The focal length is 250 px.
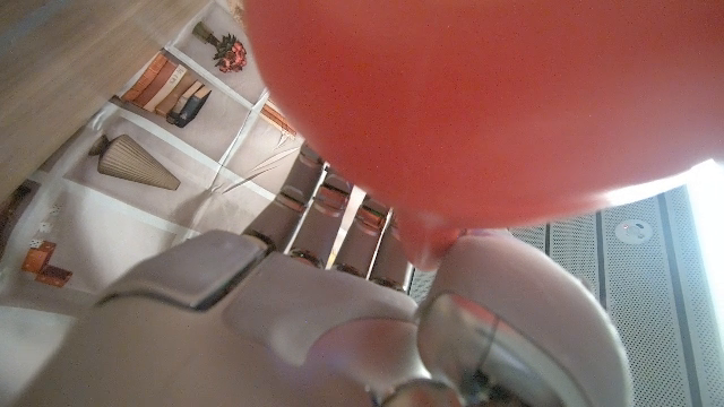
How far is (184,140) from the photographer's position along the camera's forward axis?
1.755 feet

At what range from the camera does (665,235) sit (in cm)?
99.7

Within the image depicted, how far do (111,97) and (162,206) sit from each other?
198 millimetres

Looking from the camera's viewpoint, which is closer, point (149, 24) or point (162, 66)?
point (149, 24)

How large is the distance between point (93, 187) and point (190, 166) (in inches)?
5.96

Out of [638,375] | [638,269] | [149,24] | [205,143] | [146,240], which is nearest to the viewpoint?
[149,24]

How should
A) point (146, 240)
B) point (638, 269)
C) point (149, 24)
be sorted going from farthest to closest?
1. point (638, 269)
2. point (146, 240)
3. point (149, 24)

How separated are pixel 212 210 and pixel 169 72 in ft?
0.924

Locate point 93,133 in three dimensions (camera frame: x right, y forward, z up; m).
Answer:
(-0.481, 0.443, 0.128)

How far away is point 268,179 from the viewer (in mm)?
653

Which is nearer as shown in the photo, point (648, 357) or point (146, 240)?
point (146, 240)

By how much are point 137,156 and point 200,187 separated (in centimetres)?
11.4

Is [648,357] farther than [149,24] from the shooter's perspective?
Yes

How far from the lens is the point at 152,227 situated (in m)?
0.500

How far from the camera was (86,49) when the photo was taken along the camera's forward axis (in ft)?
1.083

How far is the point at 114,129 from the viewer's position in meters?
0.462

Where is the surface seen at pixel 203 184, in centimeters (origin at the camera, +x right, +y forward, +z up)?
(-36.4, 56.0, 5.7)

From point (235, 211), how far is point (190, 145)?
0.159 meters

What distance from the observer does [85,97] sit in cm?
39.5

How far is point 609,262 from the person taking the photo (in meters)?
1.068

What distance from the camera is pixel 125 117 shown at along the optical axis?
47.5 centimetres

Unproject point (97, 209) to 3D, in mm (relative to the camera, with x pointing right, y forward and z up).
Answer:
(-471, 442, 4)

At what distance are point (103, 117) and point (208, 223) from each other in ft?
0.798
